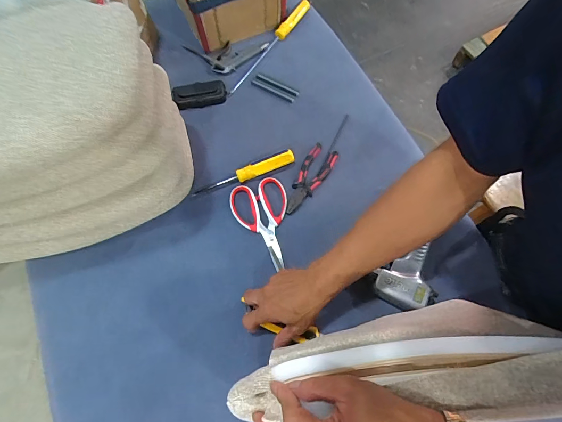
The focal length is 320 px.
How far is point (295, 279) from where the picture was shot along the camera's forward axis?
44.9 cm

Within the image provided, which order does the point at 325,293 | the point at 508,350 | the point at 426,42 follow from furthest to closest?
the point at 426,42 > the point at 325,293 > the point at 508,350

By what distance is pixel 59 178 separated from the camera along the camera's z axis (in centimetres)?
40.4

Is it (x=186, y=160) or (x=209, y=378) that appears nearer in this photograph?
(x=209, y=378)

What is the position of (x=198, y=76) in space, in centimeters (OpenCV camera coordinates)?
(-17.9, -29.2, 68.9)

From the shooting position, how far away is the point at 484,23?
158.7cm

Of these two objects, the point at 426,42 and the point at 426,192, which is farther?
the point at 426,42

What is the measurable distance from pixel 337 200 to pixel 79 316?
48.5 cm

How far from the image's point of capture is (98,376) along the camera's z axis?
500mm

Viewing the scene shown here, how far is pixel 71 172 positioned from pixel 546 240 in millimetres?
534

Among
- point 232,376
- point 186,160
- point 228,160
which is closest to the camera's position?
point 232,376

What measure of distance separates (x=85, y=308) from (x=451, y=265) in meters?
0.627

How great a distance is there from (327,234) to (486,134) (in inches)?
12.77

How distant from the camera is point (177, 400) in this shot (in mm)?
481

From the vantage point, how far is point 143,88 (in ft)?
1.294

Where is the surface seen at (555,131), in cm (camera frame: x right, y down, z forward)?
(19.9, -5.8, 23.0)

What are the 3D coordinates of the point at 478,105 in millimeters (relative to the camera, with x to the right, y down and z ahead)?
(170, -91, 273)

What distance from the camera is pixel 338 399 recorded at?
276 millimetres

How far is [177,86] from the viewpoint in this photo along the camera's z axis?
2.189 ft

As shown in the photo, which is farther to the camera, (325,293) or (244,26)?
(244,26)

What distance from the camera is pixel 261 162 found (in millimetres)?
588

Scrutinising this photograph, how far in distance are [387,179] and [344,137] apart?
120 millimetres

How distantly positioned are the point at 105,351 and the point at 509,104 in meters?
0.617
